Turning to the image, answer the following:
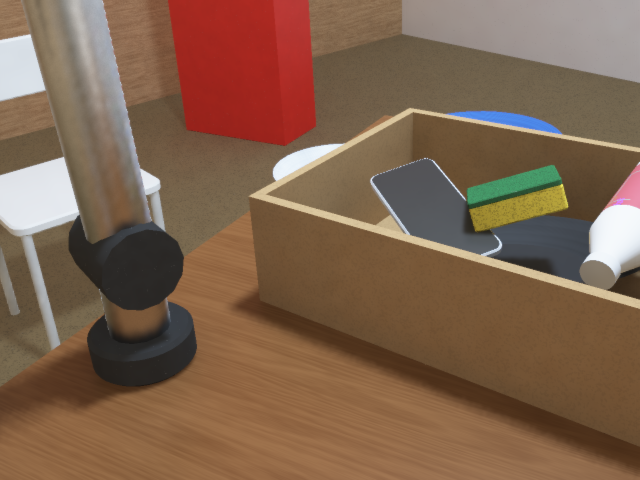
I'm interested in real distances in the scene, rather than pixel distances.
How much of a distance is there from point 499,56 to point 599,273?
4508mm

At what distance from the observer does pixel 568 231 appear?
828mm

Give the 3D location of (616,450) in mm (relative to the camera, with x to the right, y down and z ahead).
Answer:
(226, 160, 580)

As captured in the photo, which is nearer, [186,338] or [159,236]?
[159,236]

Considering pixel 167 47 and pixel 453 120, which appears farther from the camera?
pixel 167 47

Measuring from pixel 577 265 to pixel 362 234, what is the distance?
0.236 meters

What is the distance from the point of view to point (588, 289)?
561mm

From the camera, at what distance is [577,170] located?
0.832 m

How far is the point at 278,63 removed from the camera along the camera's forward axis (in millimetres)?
3488

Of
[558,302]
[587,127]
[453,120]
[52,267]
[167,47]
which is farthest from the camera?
[167,47]

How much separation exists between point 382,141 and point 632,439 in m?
0.441

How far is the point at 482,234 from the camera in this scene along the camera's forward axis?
72.1 centimetres

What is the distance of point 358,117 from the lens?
3.990m

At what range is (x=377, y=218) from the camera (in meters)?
0.927

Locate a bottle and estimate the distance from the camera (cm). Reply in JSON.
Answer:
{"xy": [615, 237], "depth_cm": 64.2}

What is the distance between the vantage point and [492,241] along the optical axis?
2.341ft

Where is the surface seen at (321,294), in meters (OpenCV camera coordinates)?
(0.001, 0.053, 0.734)

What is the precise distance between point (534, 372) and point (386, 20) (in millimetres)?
5092
